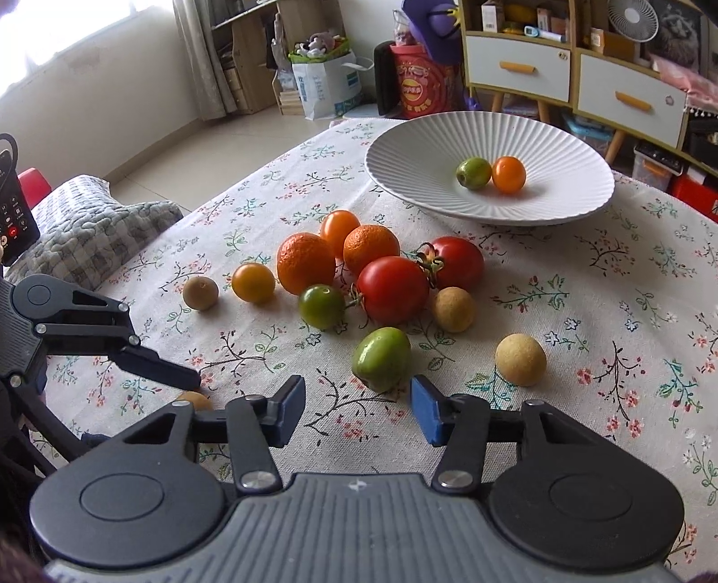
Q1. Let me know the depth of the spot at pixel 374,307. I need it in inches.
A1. Approximately 7.1 inches

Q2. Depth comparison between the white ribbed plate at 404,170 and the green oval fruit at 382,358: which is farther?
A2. The white ribbed plate

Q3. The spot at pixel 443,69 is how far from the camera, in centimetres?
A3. Approximately 102.6 centimetres

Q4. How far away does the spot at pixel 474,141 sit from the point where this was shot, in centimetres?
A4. Approximately 28.9 centimetres

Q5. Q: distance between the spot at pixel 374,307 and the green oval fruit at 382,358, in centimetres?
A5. Approximately 3.4 centimetres

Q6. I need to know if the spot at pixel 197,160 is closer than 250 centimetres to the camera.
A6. Yes

